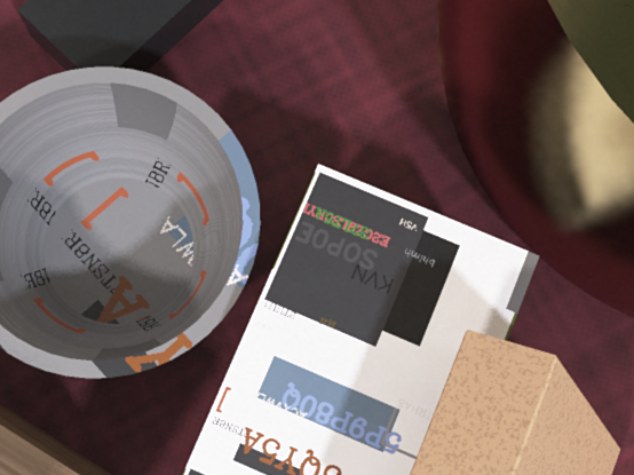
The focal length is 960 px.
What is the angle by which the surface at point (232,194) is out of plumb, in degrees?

14 degrees

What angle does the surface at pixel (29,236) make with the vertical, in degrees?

28 degrees

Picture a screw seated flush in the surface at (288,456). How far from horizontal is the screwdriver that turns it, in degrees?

90 degrees

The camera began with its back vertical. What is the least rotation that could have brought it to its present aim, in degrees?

76 degrees

